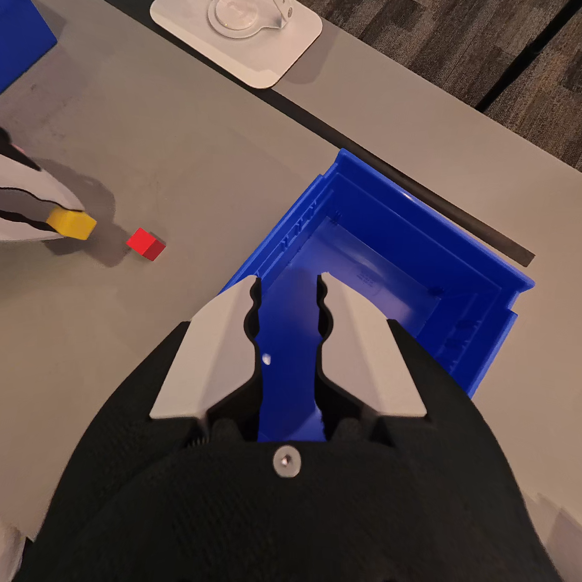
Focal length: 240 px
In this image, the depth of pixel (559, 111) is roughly 49 inches.
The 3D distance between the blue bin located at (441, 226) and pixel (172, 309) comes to 12 inches.
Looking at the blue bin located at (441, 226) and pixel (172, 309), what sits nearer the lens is the blue bin located at (441, 226).
